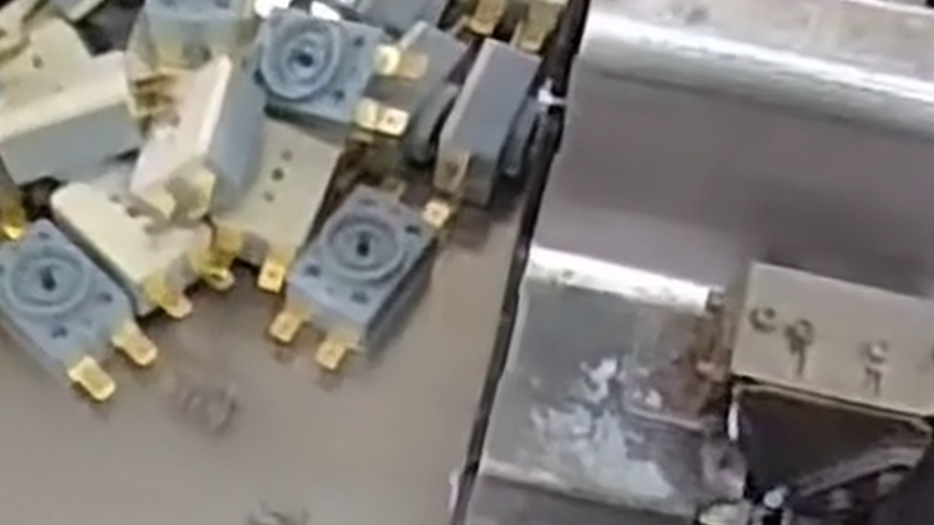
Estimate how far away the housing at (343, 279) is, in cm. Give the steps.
Edge pixels: (409, 205), (316, 364)
Real size ≈ 5.0 cm
Size in pixels = √((409 - 316)² + (364 - 205)²) = 184 px
Focal length ≈ 1430 px
Distance = focal length × real size / size in pixels = 1430 × 5.0 / 184 = 38.9 cm
